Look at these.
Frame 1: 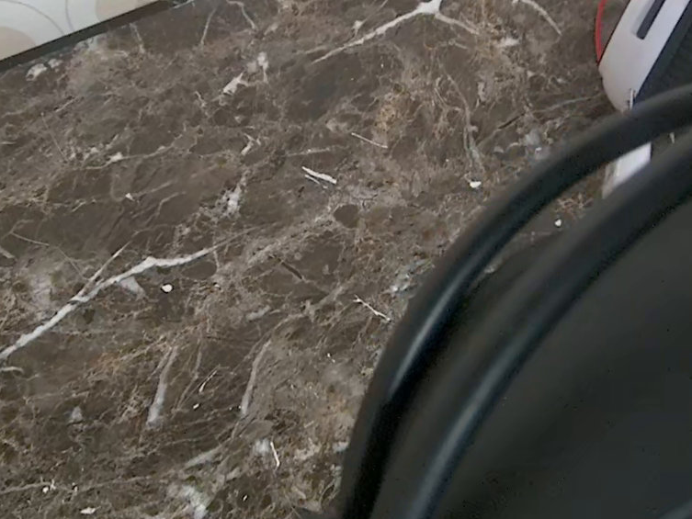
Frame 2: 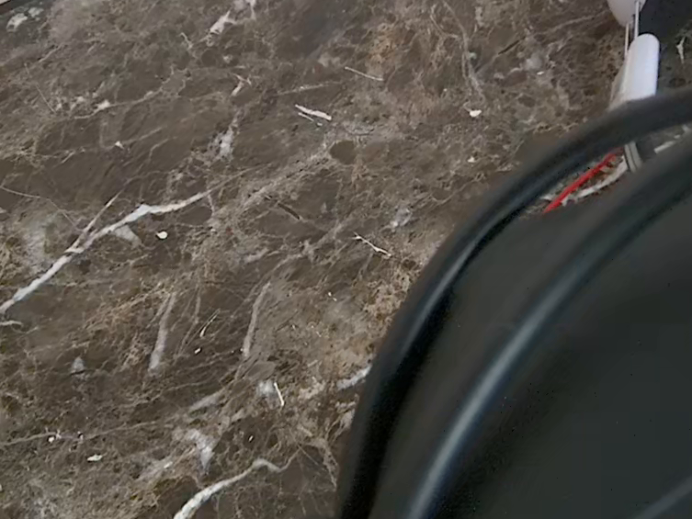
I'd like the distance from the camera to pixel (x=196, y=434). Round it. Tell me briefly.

Its depth is about 13 inches.

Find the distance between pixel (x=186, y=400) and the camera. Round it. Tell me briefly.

That's 14 inches.

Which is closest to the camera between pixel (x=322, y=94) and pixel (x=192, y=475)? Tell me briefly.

It looks like pixel (x=192, y=475) is nearer.

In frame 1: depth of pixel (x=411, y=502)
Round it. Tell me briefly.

Around 3 inches.

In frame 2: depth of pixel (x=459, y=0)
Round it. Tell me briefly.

It's roughly 16 inches from the lens.

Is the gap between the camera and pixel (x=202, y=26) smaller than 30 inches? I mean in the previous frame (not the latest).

yes

